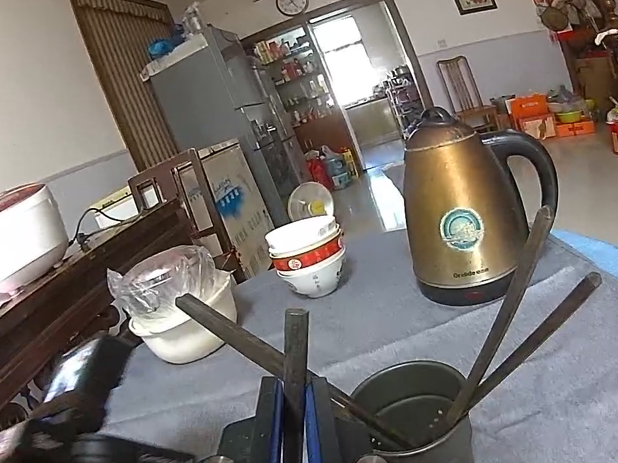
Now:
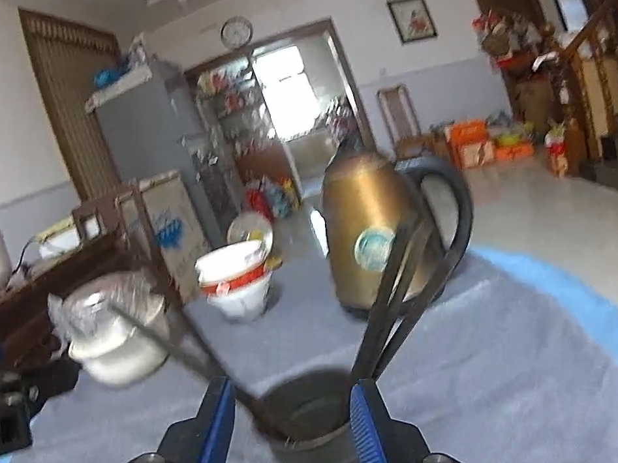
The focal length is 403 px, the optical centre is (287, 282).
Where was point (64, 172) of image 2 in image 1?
[120, 141]
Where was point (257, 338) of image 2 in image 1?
[329, 316]
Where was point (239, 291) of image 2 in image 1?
[312, 266]
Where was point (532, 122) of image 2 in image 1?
[593, 98]
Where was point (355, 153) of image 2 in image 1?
[439, 126]
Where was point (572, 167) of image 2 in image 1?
out of view
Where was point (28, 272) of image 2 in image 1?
[85, 243]
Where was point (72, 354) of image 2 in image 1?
[132, 329]
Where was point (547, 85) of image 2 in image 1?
[608, 61]
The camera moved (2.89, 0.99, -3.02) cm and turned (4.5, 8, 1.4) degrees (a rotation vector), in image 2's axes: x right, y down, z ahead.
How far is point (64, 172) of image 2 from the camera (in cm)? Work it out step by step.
Same point in image 1: (120, 141)
Lens distortion: too large to triangulate
Estimated depth ≈ 232.3 cm
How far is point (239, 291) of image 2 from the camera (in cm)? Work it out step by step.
Same point in image 1: (312, 266)
Lens distortion: small
With the camera's turn undone = (312, 266) rotated by (-4.5, -8, -1.4) degrees = (256, 298)
Disparity in x = 256 - 239 = 17 px
Pixels from centre = 256 - 287 = -31 px
Depth = (focal length × move right - pixels from centre × move ahead) / disparity = (403 × 2.89 - (-31) × (-3.02)) / 17 = (1164.67 - 93.62) / 17 = 1071.05 / 17 = 63.0 cm
